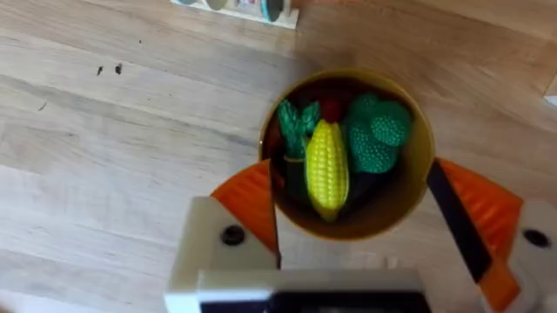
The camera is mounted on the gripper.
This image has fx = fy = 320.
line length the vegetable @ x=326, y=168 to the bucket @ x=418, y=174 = 8 cm
